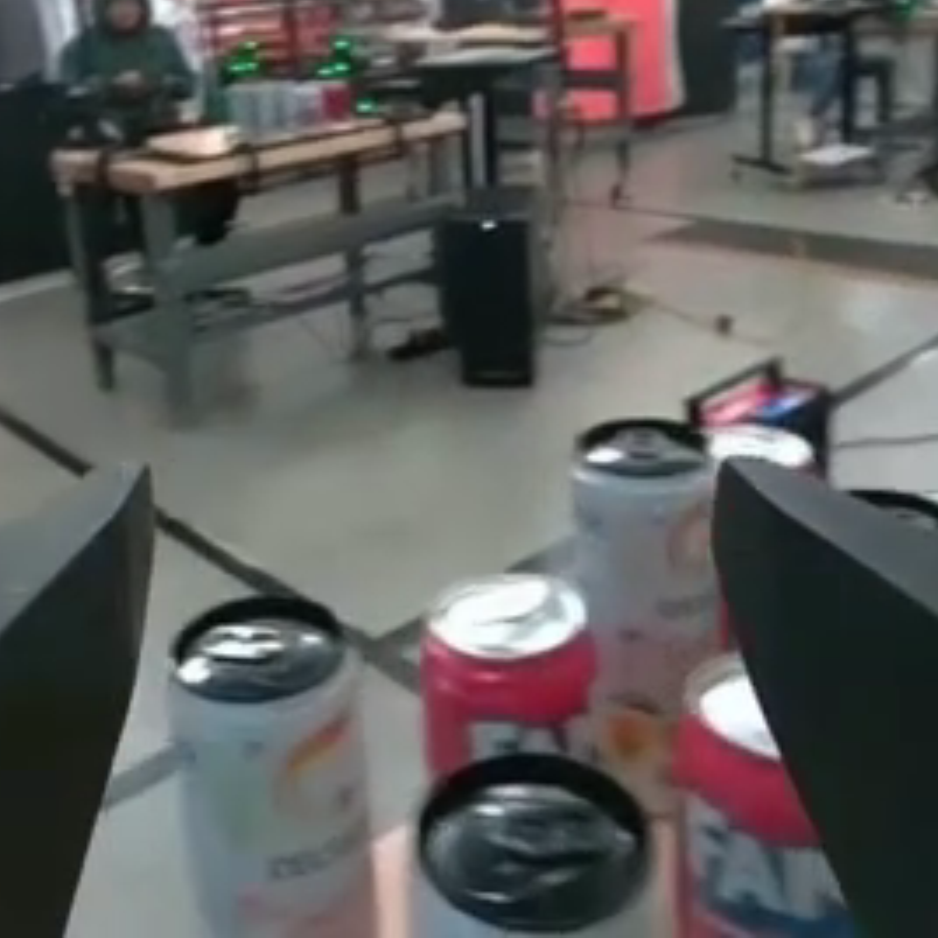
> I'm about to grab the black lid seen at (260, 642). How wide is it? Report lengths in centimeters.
5.1
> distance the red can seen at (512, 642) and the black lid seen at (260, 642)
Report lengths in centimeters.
9.6
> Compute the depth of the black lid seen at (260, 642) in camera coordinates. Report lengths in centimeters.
33.8
